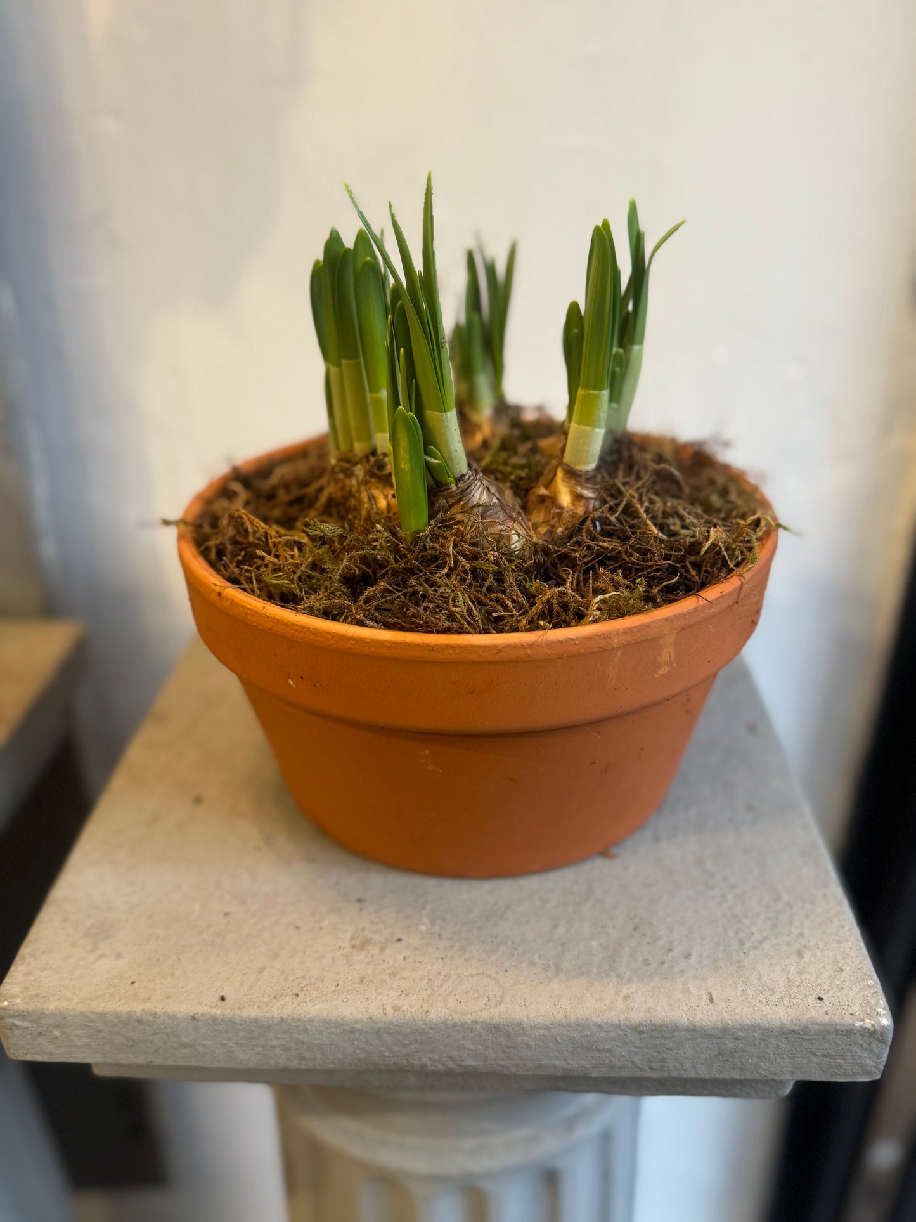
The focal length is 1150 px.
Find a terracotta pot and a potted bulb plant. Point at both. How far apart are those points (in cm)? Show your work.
Terracotta pot: pixel (477, 716), depth ≈ 37.9 cm
Potted bulb plant: pixel (477, 576), depth ≈ 40.3 cm
Offset across the image ≈ 4.7 cm
Depth offset = 40.3 - 37.9 = 2.4 cm
Distance = √(offset across the image² + depth offset²) = √(4.7² + 2.4²) = 5.3 cm
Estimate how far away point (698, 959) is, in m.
0.413
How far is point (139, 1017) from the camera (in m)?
0.400
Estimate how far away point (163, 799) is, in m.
0.506
